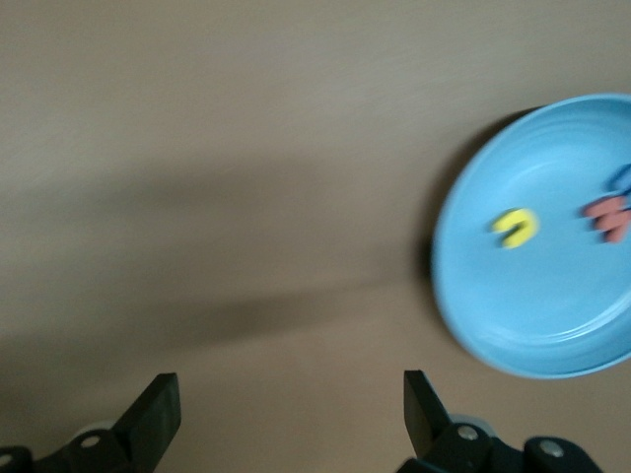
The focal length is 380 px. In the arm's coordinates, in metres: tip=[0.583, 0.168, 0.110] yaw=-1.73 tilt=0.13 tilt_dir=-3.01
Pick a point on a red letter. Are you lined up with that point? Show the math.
Red letter: at (608, 216)
Going straight down, the gripper lands at: (294, 283)
Gap right in the picture ≈ 0.221 m
Gap up in the picture ≈ 0.047 m
Picture right, in the arm's axes = (cos(yaw), sin(yaw)) = (cos(-1.73), sin(-1.73)) = (-0.159, -0.987)
Picture up, in the arm's axes = (-sin(yaw), cos(yaw)) = (0.987, -0.159)
Move = gap right × picture right + gap up × picture up = 0.221 × (-0.159, -0.987) + 0.047 × (0.987, -0.159) = (0.011, -0.226) m
Target = tip + move = (0.583, 0.168) + (0.011, -0.226) = (0.594, -0.058) m
Length of the move = √(0.011² + (-0.226)²) = 0.226 m
Lined up (within 0.02 m)? 0.226 ≥ 0.02, so no
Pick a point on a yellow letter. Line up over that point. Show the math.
Yellow letter: at (515, 227)
Going straight down, the gripper lands at: (294, 283)
Gap right in the picture ≈ 0.155 m
Gap up in the picture ≈ 0.040 m
Picture right, in the arm's axes = (cos(yaw), sin(yaw)) = (cos(-1.73), sin(-1.73)) = (-0.159, -0.987)
Picture up, in the arm's axes = (-sin(yaw), cos(yaw)) = (0.987, -0.159)
Move = gap right × picture right + gap up × picture up = 0.155 × (-0.159, -0.987) + 0.040 × (0.987, -0.159) = (0.015, -0.159) m
Target = tip + move = (0.583, 0.168) + (0.015, -0.159) = (0.598, 0.009) m
Length of the move = √(0.015² + (-0.159)²) = 0.160 m
Lined up already (within 0.02 m)? 0.160 ≥ 0.02, so no
